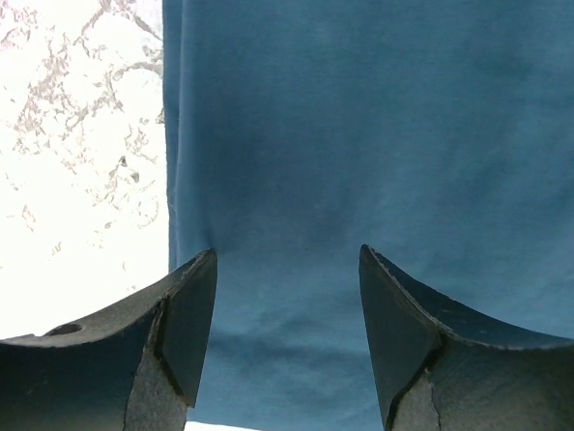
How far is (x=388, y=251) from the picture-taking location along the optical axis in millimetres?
162

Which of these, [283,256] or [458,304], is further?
[283,256]

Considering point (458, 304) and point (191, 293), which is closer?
point (458, 304)

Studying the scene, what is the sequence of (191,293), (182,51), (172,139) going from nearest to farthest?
(191,293) < (182,51) < (172,139)

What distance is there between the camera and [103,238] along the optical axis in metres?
0.18

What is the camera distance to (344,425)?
0.614 feet

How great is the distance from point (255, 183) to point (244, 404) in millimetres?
110

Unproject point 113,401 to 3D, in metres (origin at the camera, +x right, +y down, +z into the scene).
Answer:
(-0.030, 0.032, 0.066)

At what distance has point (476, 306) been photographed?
0.17 m

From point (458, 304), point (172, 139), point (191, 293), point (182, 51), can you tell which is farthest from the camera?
point (172, 139)

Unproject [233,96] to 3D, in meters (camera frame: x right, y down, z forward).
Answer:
(-0.020, -0.045, 0.141)

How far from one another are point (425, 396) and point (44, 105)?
0.585 ft

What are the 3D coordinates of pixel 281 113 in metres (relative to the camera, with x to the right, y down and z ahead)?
(-0.002, -0.039, 0.143)

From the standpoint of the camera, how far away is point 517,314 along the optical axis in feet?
0.57

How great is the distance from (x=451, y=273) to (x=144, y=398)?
0.13 m

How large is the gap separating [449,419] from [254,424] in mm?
146

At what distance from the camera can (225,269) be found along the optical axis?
167 millimetres

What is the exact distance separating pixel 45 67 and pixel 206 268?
111mm

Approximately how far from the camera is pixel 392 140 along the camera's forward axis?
145 mm

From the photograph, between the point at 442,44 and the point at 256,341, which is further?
the point at 256,341

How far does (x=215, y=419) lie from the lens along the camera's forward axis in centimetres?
19.0

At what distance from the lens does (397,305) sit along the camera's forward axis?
0.10m

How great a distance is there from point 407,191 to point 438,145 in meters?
0.02
